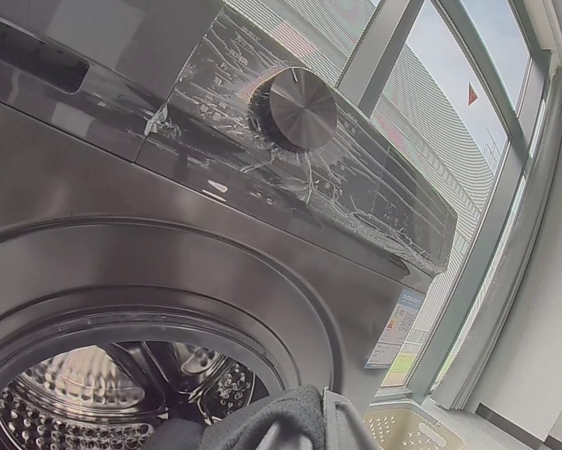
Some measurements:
Input: How far away does the surface at x=333, y=327 sit from the point where this was shot? (in inches)
Output: The camera sees the surface at x=333, y=327 at a depth of 11.3 inches.
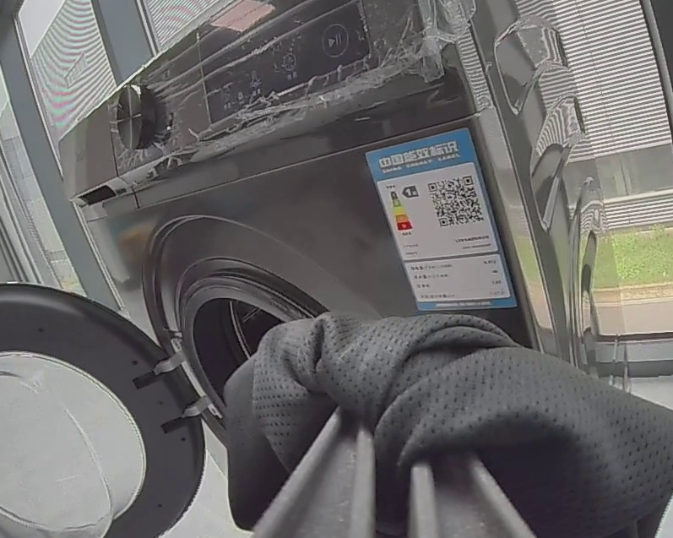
Input: How far away does the surface at x=24, y=388 sit from the point where this was shot? (in inches)
Output: The camera sees the surface at x=24, y=388 at a depth of 20.6 inches.
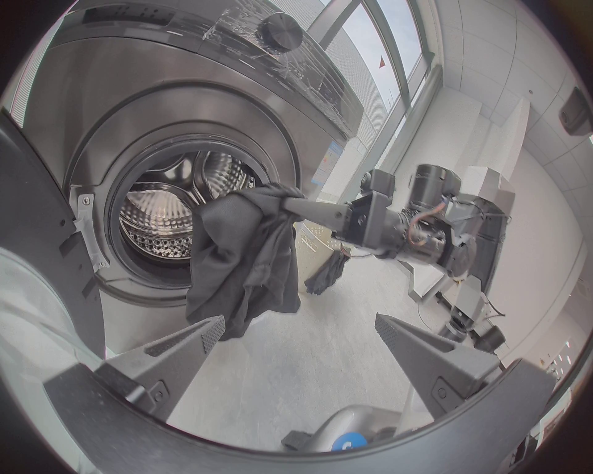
Input: How far away does the surface at x=221, y=293 sit from the point where this was shot? (in inches)
Output: The camera sees the surface at x=221, y=293 at a depth of 6.4 inches.
